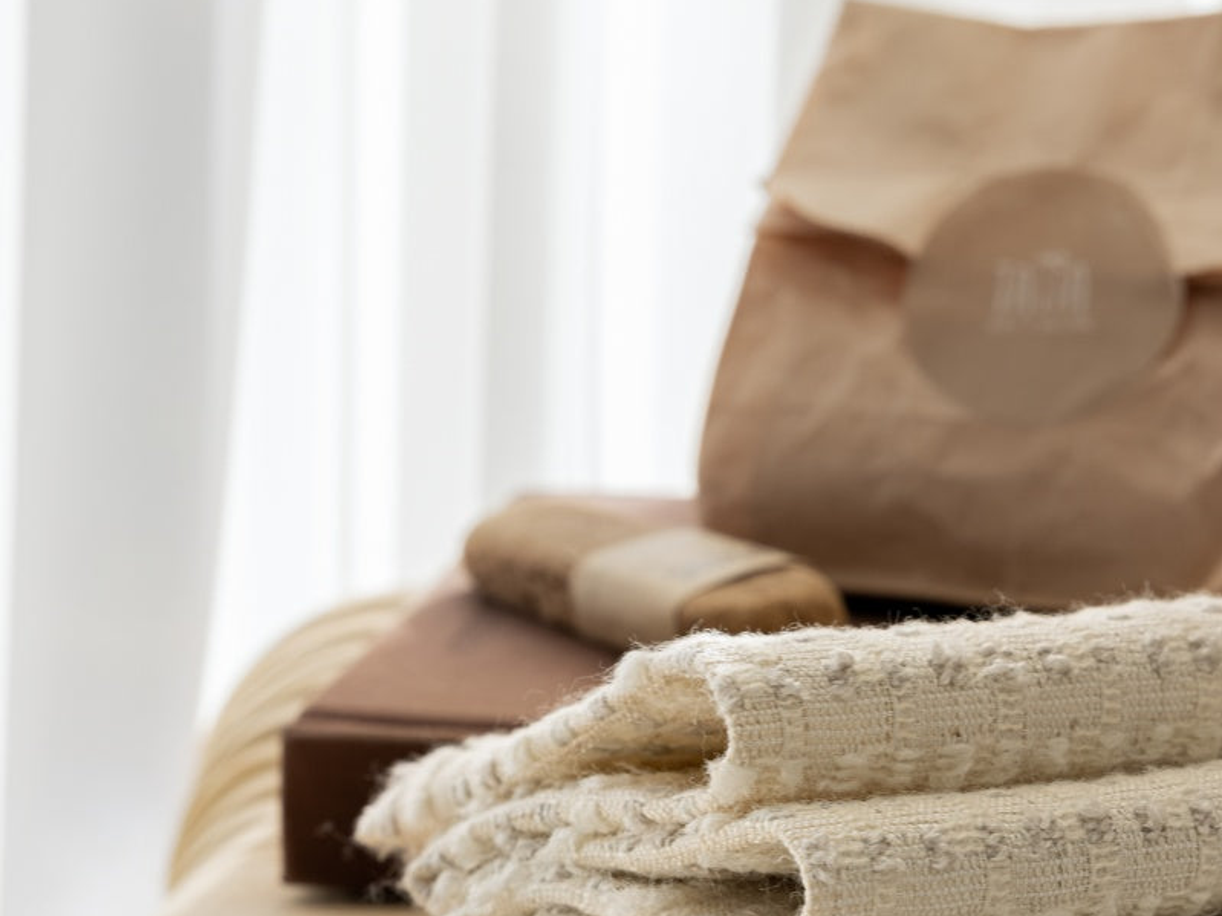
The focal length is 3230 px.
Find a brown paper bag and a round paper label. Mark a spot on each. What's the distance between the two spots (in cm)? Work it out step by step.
Brown paper bag: pixel (1049, 300), depth ~ 63.0 cm
Round paper label: pixel (1042, 294), depth ~ 63.1 cm
Offset across the image ~ 0.2 cm
Depth offset = 63.1 - 63.0 = 0.1 cm
Straight-line distance = sqrt(offset across the image**2 + depth offset**2) = sqrt(0.2**2 + 0.1**2) = 0.2 cm
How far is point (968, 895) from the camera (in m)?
0.410
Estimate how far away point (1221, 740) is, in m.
0.446
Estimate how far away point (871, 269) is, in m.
0.652
